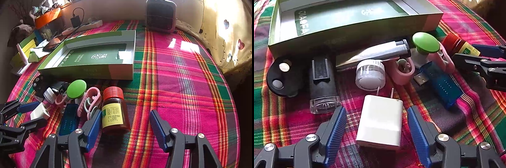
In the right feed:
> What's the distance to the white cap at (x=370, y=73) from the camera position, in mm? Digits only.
129
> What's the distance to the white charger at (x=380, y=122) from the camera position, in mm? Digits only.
106
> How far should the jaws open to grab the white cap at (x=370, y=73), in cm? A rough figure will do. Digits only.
3
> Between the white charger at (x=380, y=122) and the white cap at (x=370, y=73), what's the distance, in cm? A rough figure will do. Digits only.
4
